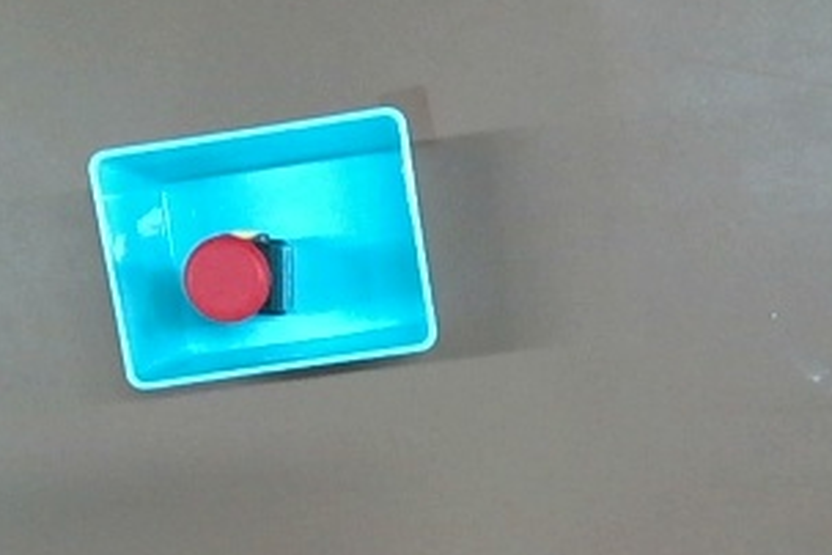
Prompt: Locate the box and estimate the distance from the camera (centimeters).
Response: (383, 240), 54.8cm

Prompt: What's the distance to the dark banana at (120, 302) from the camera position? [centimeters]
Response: I can't answer that: there isn't a dark banana in the photo.

